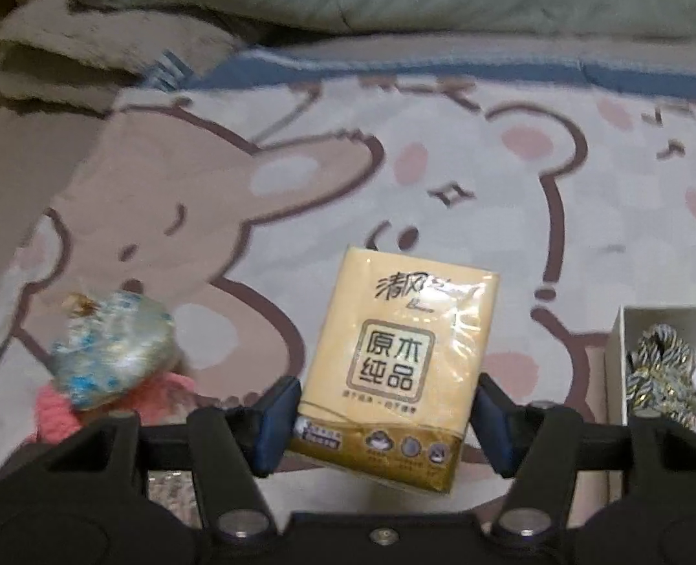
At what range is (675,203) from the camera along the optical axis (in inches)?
12.70

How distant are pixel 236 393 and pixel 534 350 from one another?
193 millimetres

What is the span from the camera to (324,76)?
1.624ft

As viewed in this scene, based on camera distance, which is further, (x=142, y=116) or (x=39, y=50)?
(x=39, y=50)

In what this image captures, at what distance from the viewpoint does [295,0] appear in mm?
555

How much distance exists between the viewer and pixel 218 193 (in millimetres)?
435

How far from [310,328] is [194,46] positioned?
1.554 ft

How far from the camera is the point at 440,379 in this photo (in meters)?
0.123

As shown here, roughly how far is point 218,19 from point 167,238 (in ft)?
1.264

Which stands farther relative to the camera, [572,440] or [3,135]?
[3,135]

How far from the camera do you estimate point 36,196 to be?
0.524 metres

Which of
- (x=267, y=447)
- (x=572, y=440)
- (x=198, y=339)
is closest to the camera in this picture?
(x=572, y=440)

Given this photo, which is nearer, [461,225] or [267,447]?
[267,447]

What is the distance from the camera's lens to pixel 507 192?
1.180 feet

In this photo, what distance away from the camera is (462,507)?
0.228 metres

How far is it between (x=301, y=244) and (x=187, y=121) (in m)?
0.234

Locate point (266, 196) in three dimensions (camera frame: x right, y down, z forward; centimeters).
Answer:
(-7.2, -7.5, 41.6)

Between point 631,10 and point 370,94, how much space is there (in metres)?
0.391

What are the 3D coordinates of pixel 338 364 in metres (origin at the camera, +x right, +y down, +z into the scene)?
(-0.003, 0.022, 0.130)

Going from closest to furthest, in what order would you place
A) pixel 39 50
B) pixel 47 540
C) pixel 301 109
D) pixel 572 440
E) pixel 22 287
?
pixel 47 540
pixel 572 440
pixel 22 287
pixel 301 109
pixel 39 50

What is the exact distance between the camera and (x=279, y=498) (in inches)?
10.14

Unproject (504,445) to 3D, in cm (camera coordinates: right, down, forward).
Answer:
(3.4, 3.7, 9.9)

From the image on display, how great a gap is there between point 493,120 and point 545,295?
7.49 inches
